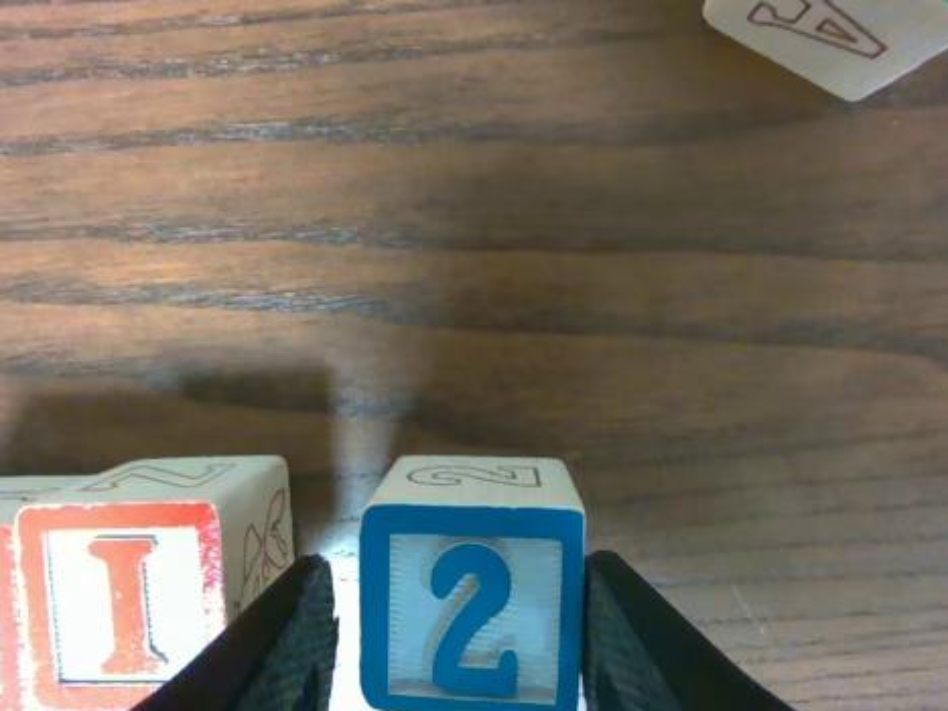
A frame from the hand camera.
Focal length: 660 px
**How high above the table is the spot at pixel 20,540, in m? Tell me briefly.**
Measured up from the table, the spot at pixel 20,540 is at 0.031 m.

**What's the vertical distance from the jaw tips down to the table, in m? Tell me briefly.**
To bring its tips level with the table, the hand must descend 0.023 m.

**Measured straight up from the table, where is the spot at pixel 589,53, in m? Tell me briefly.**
The spot at pixel 589,53 is 0.000 m above the table.

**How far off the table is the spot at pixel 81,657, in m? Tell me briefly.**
The spot at pixel 81,657 is 0.031 m above the table.

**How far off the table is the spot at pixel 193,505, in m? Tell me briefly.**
Relative to the table, the height of the spot at pixel 193,505 is 0.030 m.

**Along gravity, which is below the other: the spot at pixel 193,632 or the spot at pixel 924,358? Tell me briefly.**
The one that's lower is the spot at pixel 924,358.

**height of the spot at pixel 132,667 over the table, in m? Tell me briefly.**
The spot at pixel 132,667 is 0.031 m above the table.

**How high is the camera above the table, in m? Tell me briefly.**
The camera is 0.115 m above the table.

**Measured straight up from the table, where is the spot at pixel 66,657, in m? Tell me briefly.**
Measured up from the table, the spot at pixel 66,657 is at 0.031 m.

